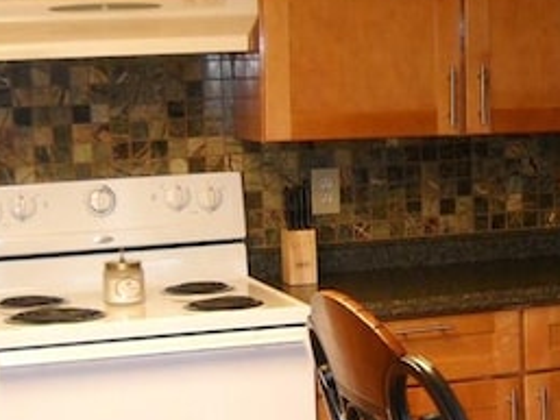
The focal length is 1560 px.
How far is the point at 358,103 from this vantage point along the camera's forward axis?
387 cm

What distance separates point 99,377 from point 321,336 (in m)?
1.55

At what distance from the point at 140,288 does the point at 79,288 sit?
28cm

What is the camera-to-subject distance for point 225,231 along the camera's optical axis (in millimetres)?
4065

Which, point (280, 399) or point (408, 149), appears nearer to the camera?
point (280, 399)

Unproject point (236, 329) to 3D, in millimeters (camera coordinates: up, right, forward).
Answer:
(-266, -96, 3476)

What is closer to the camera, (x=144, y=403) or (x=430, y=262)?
(x=144, y=403)

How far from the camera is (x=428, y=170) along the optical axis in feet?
14.0

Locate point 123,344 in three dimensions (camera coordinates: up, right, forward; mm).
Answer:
(-292, -337, 3401)

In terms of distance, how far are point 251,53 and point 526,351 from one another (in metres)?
0.99

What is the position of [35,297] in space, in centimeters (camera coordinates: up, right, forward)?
(-21, -59, 385)

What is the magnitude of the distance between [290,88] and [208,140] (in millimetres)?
373

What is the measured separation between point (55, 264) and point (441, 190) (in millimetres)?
1076

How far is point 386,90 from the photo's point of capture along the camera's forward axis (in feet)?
12.7

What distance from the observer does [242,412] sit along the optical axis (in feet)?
11.5

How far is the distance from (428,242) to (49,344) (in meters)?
1.28

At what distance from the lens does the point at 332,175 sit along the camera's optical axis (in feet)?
13.8

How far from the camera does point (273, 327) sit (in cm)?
350

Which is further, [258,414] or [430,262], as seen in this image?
[430,262]

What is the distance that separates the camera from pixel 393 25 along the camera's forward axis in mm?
3879

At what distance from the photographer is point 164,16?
3744 mm
